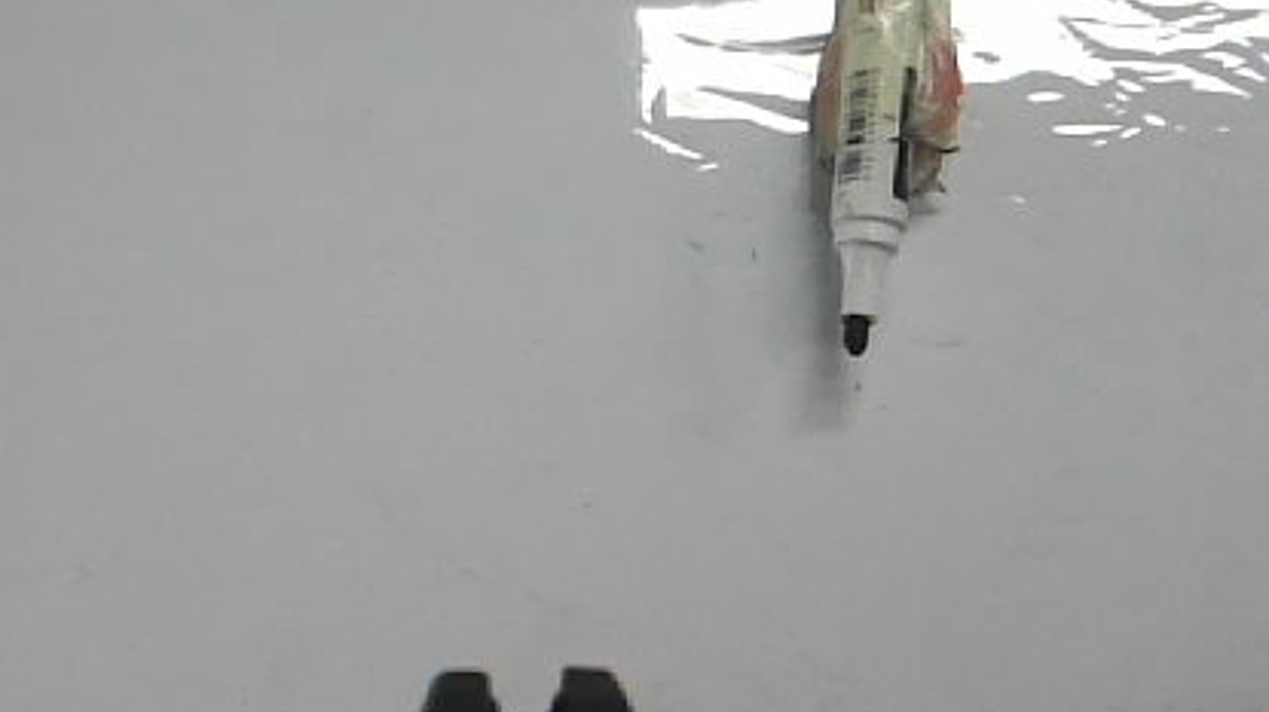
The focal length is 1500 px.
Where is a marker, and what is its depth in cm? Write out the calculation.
Pixel: (876, 53)
Edges: (834, 35), (929, 42)
Apparent size = sqrt((929 - 834)^2 + (42 - 35)^2) = 95 px
Real size: about 1.9 cm
Distance = focal length * real size / apparent size = 1500 * 1.9 / 95 = 30.0 cm
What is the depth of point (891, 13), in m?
0.302
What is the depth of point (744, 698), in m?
0.288
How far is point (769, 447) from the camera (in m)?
0.301
